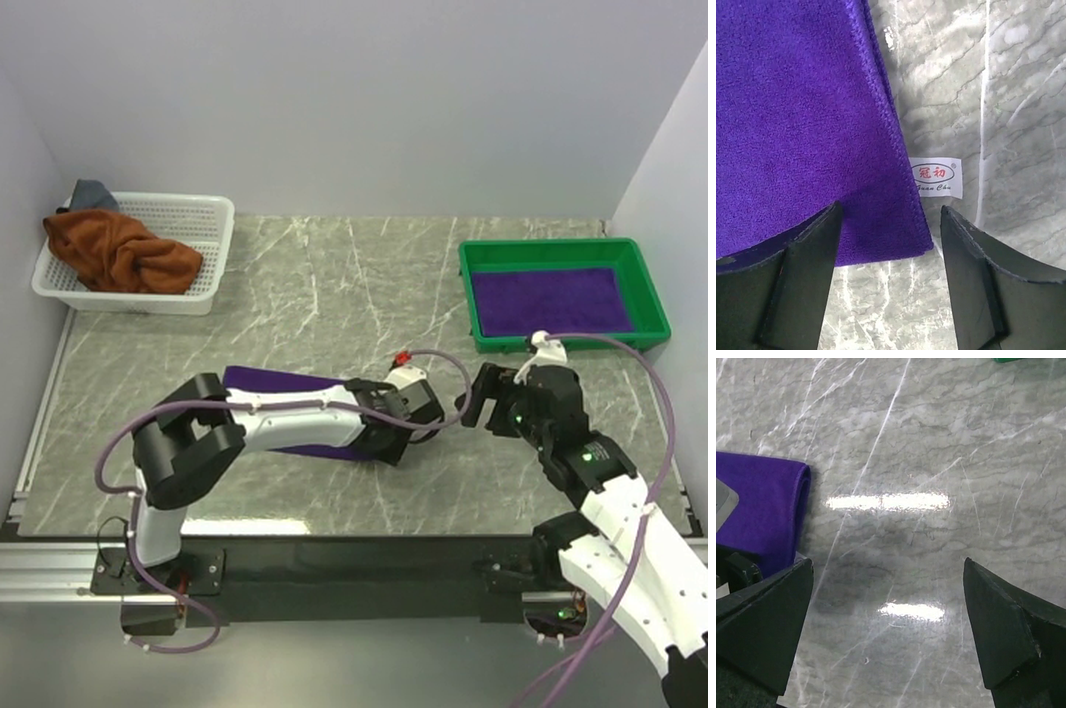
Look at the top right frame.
Looking at the image, is the white label at pixel <935, 176> situated on the gripper's left or right? right
Looking at this photo, what's the depth of the white label at pixel <935, 176>? Roughly is fine. 15 centimeters
